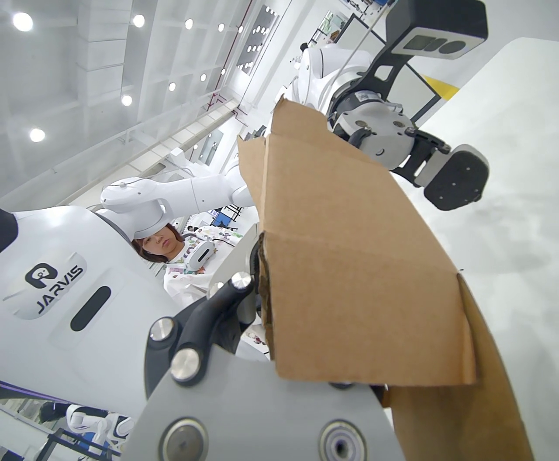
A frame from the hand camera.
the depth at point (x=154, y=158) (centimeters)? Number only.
514.8
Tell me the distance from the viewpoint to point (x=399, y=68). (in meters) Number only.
0.202
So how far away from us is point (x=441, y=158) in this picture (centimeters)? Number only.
17.8
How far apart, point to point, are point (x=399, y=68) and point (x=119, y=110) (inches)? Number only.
225.3
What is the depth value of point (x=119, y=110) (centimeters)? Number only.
425.1
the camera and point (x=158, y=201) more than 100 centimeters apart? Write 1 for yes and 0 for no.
0
